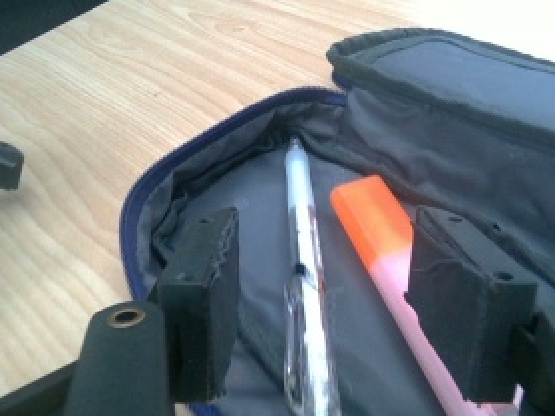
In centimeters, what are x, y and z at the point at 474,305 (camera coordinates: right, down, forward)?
(3.4, 1.7, 7.2)

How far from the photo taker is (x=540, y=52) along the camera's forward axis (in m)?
0.258

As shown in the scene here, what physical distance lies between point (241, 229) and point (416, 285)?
0.105 m

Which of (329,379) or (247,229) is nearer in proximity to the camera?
(329,379)

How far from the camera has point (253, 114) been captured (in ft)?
0.663

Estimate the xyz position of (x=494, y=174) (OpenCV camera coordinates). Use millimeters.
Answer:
(89, -14, 175)

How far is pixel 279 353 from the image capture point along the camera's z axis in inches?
5.82

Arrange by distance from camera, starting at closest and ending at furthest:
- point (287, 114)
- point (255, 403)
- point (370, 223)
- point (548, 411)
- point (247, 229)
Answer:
point (548, 411) → point (255, 403) → point (370, 223) → point (247, 229) → point (287, 114)

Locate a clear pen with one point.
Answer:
(307, 277)

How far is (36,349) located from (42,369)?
11 mm

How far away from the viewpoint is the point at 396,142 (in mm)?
202

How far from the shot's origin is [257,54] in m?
0.309

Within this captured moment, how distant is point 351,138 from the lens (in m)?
0.218

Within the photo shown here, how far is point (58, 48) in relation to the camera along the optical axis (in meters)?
0.370

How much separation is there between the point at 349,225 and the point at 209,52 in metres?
0.207

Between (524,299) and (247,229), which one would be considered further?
(247,229)

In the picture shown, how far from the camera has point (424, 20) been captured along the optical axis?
303mm

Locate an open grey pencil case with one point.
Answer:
(508, 108)

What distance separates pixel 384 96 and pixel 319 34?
0.437 feet
